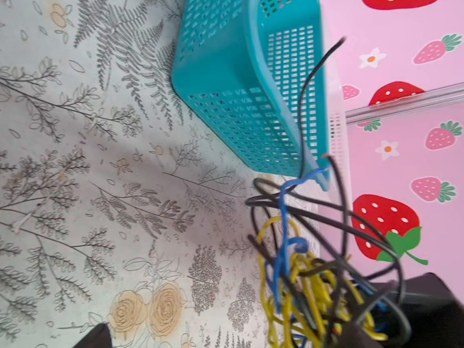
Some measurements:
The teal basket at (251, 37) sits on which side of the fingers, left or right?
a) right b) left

a

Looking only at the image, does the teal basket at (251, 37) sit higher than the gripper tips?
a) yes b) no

a

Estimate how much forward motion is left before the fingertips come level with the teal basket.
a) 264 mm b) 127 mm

b

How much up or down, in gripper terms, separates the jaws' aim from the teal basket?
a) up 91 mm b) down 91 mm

a

